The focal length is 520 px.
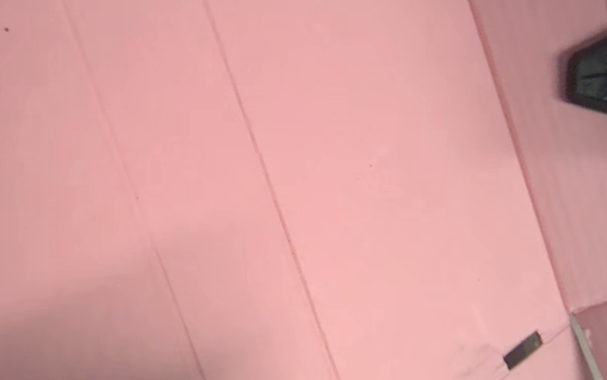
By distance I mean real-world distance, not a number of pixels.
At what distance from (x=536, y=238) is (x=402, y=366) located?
8.7 centimetres

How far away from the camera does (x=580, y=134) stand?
207 millimetres

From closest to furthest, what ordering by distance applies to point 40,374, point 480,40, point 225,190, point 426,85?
point 40,374, point 225,190, point 426,85, point 480,40

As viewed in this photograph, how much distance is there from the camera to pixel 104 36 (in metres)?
0.122

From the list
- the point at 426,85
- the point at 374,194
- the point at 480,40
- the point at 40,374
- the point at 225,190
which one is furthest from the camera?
the point at 480,40

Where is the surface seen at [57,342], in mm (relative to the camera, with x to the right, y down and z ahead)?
(-51, 29, 99)

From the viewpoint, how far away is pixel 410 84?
18.6 cm

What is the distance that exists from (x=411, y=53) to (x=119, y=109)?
0.352ft

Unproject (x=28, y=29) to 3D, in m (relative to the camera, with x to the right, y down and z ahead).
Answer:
(-0.063, -0.034, 0.112)

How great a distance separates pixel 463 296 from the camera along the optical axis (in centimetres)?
18.7

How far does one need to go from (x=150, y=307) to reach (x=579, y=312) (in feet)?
0.580

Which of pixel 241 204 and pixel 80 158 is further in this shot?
pixel 241 204

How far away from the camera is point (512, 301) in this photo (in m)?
0.203

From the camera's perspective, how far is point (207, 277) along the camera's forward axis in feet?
0.414

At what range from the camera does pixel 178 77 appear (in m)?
0.133

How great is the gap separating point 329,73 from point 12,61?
9.0cm

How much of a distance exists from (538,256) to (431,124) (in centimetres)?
7.0

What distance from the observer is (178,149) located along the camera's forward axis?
0.129 metres

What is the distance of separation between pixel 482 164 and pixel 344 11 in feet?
0.247

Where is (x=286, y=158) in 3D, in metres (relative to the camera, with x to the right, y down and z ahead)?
(-0.006, -0.008, 0.149)

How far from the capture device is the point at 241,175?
13.9cm

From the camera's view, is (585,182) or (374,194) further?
(585,182)
